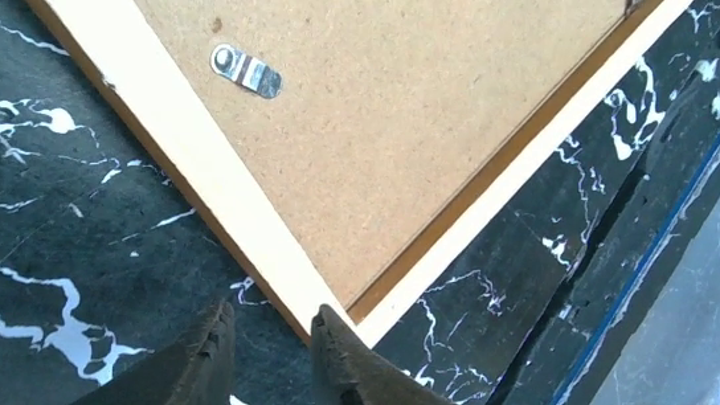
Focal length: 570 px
Checking alignment with the brown backing board at 416,93: does the arm go left or right?
right

How far ahead of the fingertips is the brown backing board at 416,93, measured along the gripper's pointing direction? [m]
0.076m

Tool tip moves 0.03m along its heading. Still short of the small metal clip at 246,69 afterwards? (yes/no)
yes

What lateral offset separates the small metal clip at 246,69 from the gripper's fingertips? [m]
left 0.006m

